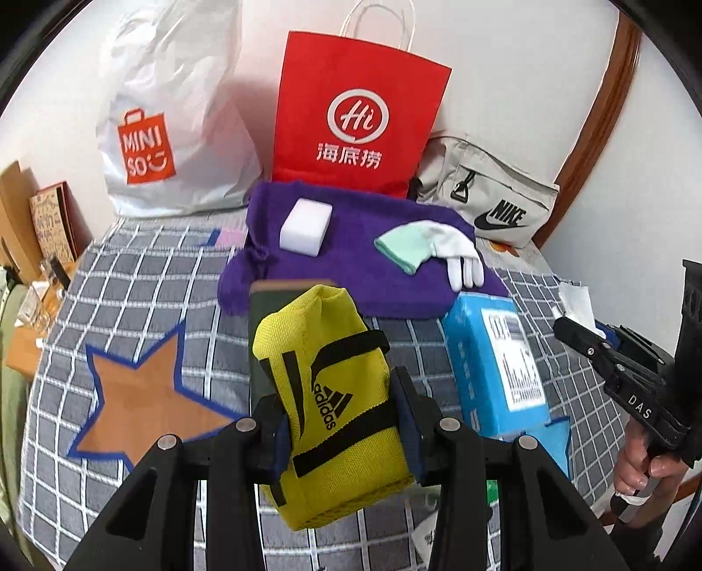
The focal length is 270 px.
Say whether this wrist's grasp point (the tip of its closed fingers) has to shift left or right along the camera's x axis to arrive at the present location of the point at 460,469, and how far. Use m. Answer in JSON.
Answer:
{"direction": "right", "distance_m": 0.030}

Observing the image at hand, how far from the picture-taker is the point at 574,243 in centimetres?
53.4

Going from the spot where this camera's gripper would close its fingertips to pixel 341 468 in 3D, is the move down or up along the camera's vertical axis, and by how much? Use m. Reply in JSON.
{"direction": "down", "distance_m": 0.028}

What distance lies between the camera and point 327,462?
0.302 feet

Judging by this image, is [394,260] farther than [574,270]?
No

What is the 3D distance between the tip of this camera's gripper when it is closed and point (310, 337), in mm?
36

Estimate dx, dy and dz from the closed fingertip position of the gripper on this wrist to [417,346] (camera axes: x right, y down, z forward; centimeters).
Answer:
(7.8, 1.1, 16.0)

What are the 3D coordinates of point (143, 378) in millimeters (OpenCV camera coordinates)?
(-192, 69, 194)

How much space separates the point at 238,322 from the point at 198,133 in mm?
220

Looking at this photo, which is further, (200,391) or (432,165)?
(432,165)

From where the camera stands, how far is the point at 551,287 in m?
0.455

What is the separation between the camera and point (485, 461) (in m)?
0.064

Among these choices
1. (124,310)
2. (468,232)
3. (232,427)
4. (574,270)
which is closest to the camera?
(232,427)

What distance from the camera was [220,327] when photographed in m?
0.245

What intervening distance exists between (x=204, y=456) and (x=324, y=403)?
53 mm

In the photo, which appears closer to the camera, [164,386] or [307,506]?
[307,506]

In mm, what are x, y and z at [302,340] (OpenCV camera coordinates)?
(-16, 13, 98)

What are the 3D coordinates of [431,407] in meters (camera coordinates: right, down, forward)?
(0.030, 0.036, 0.087)

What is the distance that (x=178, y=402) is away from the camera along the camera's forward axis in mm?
193

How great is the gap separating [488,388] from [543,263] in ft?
1.612

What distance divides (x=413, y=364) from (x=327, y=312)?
184mm

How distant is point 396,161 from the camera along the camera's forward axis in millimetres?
371

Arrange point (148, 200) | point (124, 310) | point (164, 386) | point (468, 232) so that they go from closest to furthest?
point (164, 386), point (124, 310), point (148, 200), point (468, 232)

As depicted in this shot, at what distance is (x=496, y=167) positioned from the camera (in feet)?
1.251

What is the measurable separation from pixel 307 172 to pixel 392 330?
271 mm

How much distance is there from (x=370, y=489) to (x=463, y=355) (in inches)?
8.28

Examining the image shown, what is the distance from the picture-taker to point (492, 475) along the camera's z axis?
2.51 inches
